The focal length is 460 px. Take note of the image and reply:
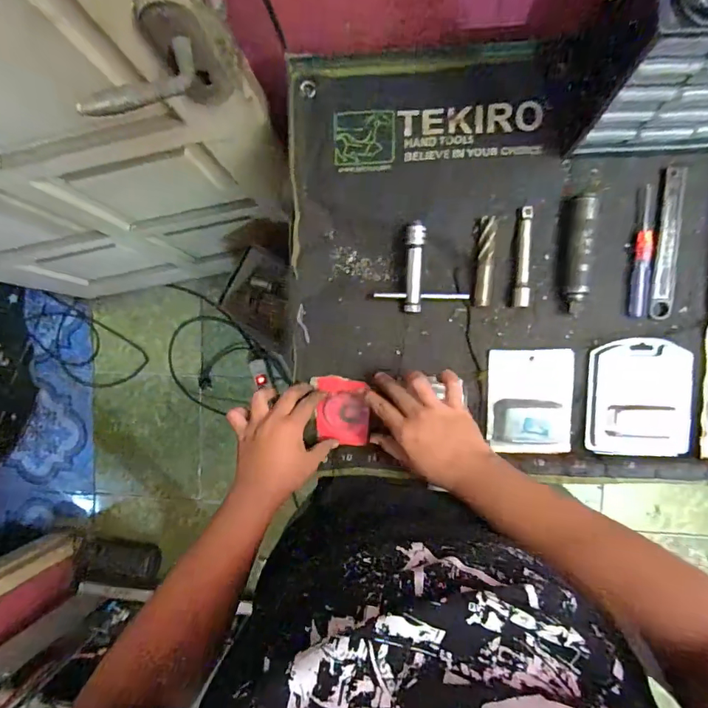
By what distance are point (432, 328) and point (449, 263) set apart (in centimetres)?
8.5

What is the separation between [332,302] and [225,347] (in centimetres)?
85.5

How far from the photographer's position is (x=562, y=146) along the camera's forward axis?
0.59 meters

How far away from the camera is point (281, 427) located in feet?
1.79

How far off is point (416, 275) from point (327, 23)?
30.6 cm

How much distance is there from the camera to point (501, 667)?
24.6 centimetres

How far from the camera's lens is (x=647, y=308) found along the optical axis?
22.83 inches

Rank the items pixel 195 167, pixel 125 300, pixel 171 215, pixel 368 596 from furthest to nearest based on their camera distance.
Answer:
pixel 125 300
pixel 171 215
pixel 195 167
pixel 368 596

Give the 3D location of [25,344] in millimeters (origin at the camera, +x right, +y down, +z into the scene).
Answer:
(-1036, -24, 1448)

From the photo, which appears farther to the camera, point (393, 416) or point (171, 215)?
point (171, 215)

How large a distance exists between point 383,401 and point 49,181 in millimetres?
625

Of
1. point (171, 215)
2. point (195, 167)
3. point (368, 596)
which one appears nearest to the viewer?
point (368, 596)

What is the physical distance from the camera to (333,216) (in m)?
0.63

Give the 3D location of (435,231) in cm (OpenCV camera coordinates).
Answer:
(10.2, -14.9, 60.9)

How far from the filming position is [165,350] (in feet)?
4.63

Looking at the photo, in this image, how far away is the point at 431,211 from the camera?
60.7 cm

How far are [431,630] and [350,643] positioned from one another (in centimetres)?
5.0

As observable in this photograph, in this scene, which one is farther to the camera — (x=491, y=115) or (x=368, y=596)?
(x=491, y=115)

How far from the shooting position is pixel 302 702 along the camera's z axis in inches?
8.53

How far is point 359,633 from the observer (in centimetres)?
24.5

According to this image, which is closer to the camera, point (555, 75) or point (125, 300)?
point (555, 75)

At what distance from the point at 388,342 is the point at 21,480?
140.9cm

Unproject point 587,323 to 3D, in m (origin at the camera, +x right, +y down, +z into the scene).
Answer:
(0.286, -0.033, 0.588)
